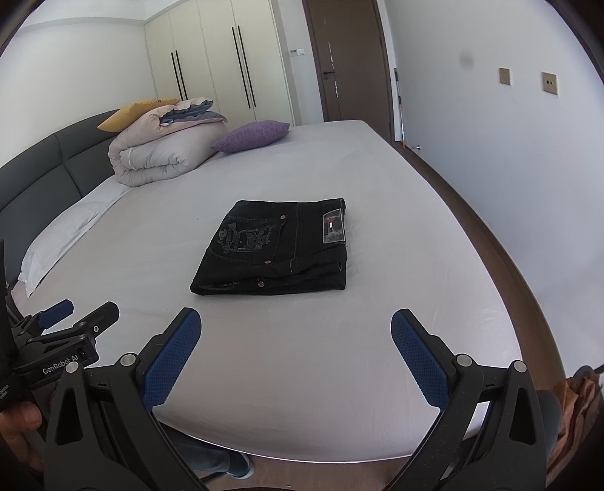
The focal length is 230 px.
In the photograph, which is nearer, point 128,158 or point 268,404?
point 268,404

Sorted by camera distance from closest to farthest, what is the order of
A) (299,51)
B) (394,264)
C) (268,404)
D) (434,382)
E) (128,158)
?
(434,382)
(268,404)
(394,264)
(128,158)
(299,51)

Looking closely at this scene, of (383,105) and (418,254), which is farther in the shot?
(383,105)

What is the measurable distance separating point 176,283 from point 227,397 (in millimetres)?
271

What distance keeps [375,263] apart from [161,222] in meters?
0.664

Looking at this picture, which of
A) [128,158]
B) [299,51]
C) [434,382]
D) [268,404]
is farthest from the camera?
[299,51]

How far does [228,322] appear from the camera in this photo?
33.2 cm

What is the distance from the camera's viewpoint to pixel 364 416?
7.90 inches

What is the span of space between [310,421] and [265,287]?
20.6cm

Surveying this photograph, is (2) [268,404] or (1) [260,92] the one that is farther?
(1) [260,92]

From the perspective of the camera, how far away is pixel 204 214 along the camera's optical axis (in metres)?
0.650

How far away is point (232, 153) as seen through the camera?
126.5 centimetres

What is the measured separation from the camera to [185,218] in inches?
25.89

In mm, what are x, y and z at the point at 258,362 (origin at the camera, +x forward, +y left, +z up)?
(275, 60, -145)

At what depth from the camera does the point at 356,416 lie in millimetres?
203

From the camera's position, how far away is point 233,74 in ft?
6.667

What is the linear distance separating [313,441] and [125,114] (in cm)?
167.2

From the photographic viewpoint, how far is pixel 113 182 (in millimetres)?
1269

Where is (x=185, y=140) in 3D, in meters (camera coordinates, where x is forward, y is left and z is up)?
(1.103, 0.670, 0.600)

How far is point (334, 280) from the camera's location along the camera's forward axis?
0.342 m

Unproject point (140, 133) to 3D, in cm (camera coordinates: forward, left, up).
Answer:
(99.8, 94.6, 66.2)

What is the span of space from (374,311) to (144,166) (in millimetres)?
1429

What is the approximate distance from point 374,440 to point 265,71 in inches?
113.01
